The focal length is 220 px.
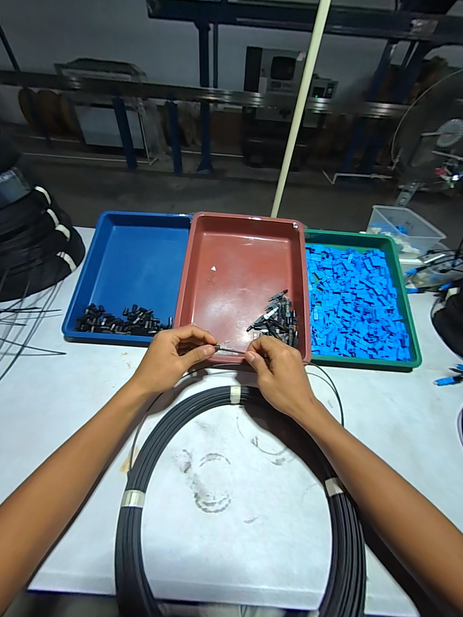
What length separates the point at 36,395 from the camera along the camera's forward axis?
0.37 m

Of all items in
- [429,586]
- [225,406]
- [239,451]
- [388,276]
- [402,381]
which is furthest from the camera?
[388,276]

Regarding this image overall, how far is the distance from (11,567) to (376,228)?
892 millimetres

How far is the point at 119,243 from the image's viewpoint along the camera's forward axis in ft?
1.76

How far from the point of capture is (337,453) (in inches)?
10.20

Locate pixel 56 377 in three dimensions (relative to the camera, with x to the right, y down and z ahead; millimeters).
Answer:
(-316, 125, 390)

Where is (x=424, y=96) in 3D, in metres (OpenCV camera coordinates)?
(0.936, -1.025, 1.046)

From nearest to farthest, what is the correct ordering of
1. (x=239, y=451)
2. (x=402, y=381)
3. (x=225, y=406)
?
(x=239, y=451) < (x=225, y=406) < (x=402, y=381)

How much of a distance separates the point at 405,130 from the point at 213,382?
1.61m

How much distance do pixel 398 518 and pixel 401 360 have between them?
288mm

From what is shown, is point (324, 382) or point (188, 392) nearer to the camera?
point (188, 392)

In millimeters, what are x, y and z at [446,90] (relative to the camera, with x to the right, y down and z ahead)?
(1011, -1028, 1017)

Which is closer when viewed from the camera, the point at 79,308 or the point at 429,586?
the point at 429,586

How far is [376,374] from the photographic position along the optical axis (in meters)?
0.44

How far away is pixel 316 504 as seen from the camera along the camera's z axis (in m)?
0.29

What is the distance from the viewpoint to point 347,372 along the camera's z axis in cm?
43.2

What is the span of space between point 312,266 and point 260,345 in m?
0.30

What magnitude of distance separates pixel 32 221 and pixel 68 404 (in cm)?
40.4

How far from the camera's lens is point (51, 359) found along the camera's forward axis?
1.351ft

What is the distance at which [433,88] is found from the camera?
3.327 ft

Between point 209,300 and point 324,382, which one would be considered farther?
point 209,300

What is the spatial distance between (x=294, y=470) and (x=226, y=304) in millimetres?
322

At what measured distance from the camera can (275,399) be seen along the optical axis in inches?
11.22
